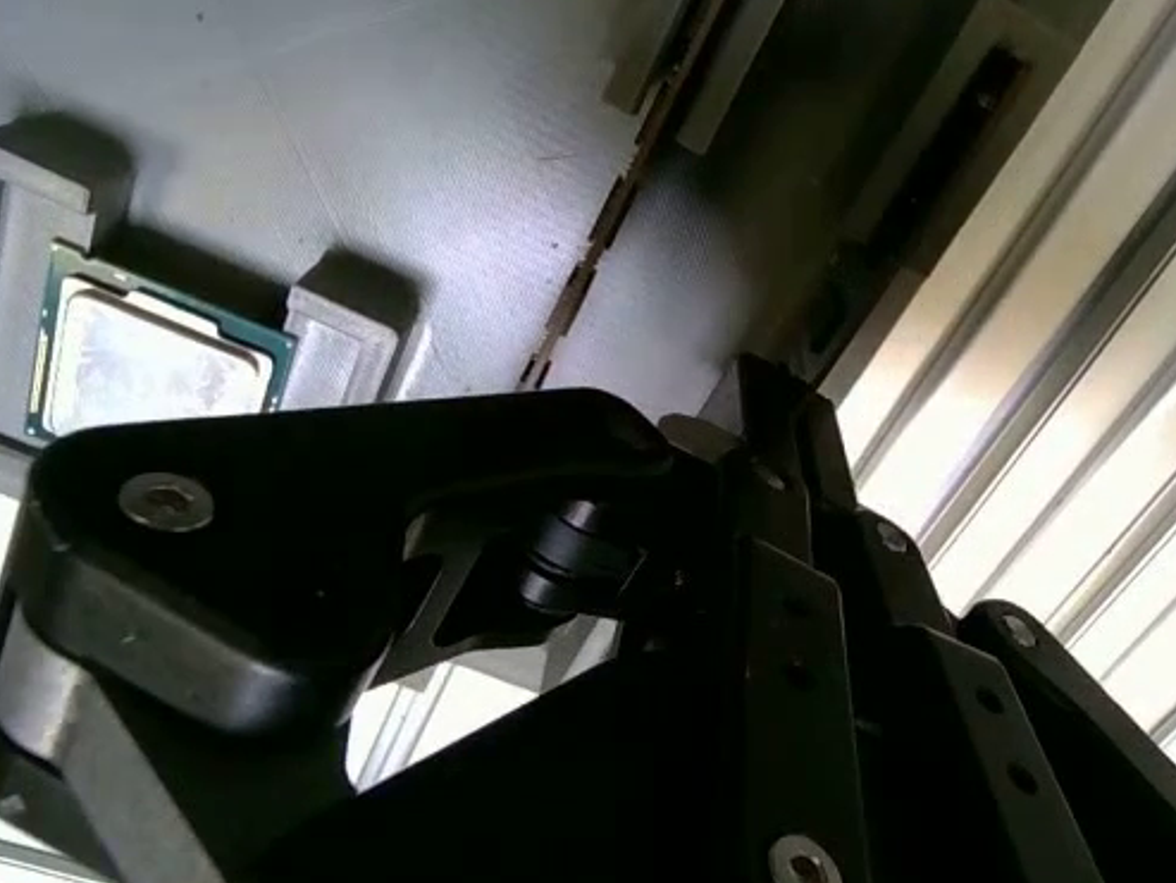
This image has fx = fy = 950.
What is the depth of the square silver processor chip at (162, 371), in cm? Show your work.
True span ≈ 3.3 cm
Endpoints: (53, 354), (267, 388)
Apparent span = √((267 - 53)² + (388 - 354)²) = 217 px
Depth = focal length · true span / apparent span = 950 · 3.3 / 217 = 14.4 cm
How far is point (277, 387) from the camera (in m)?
0.153
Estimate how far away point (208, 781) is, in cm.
6.4
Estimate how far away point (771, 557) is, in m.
0.097
